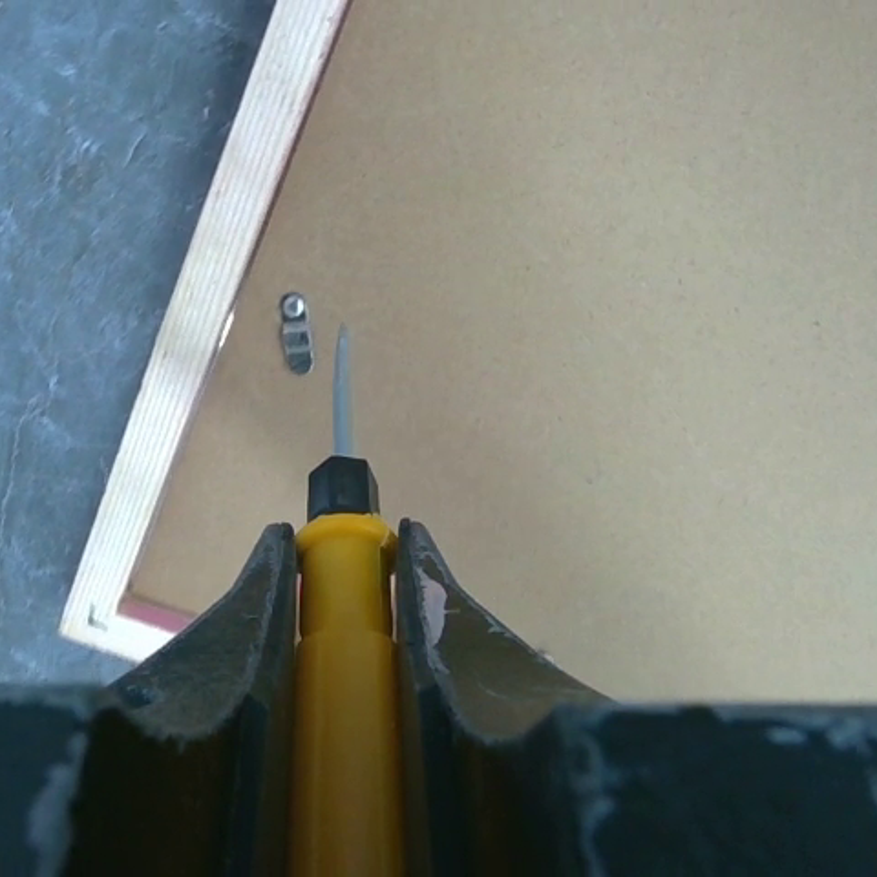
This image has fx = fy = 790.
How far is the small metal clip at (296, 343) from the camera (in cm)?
22.7
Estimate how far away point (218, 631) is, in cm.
9.2
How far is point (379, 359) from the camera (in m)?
0.233
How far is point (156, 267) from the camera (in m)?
0.229
